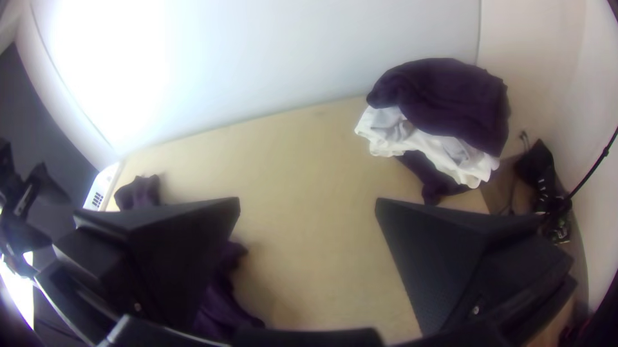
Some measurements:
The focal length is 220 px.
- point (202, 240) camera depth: 7 cm.
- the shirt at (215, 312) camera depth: 26 cm.
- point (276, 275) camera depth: 34 cm.
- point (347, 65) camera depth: 63 cm.
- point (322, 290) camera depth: 30 cm.
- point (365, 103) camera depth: 58 cm.
